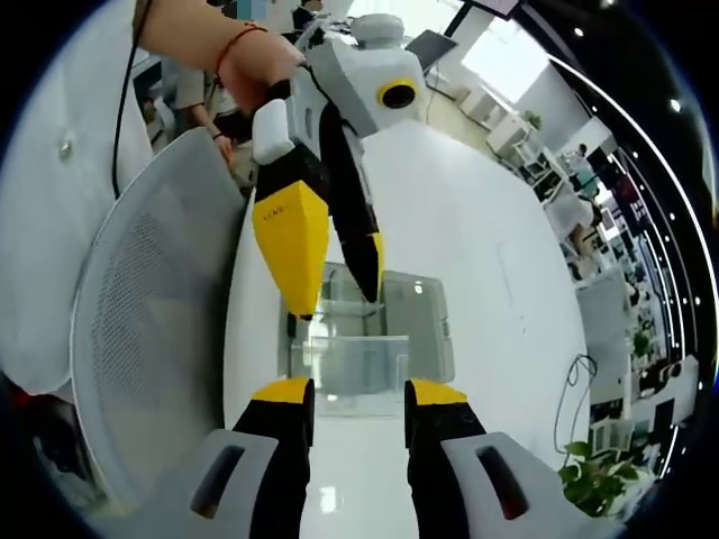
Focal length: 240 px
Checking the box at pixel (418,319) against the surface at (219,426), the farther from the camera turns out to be the box at pixel (418,319).
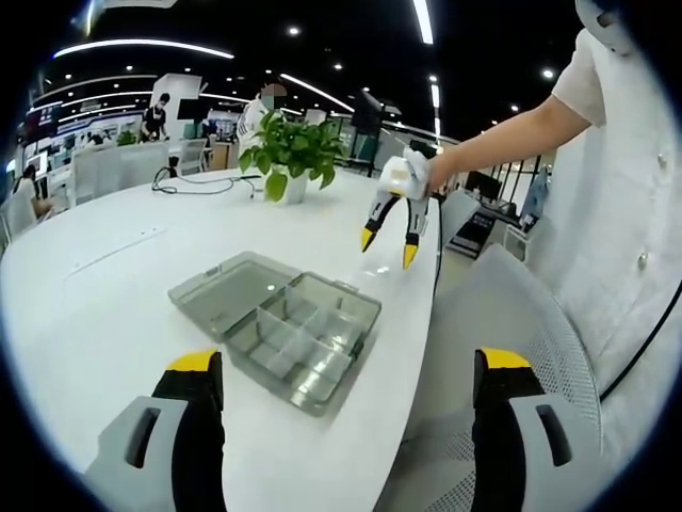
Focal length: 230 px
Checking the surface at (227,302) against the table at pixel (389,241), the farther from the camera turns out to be the table at pixel (389,241).
